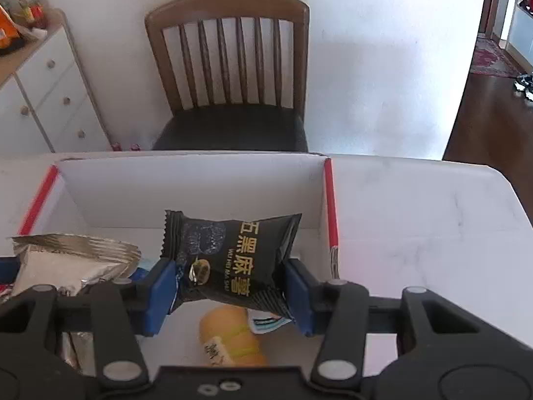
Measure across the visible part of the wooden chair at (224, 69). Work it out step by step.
True size ≈ 44.2 cm
Edge pixels: (157, 69), (306, 71)
Size in the image = √((306 - 157)² + (71 - 69)²) = 149 px
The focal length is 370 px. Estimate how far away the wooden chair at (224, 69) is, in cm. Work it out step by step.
Depth = focal length × true size / size in the image = 370 × 44.2 / 149 = 109.8 cm
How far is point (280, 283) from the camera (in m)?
0.14
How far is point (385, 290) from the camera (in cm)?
33.6
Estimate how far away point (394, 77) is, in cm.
106.0
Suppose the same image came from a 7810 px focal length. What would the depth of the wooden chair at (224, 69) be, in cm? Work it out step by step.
Depth = focal length × true size / size in the image = 7810 × 44.2 / 149 = 2316.8 cm
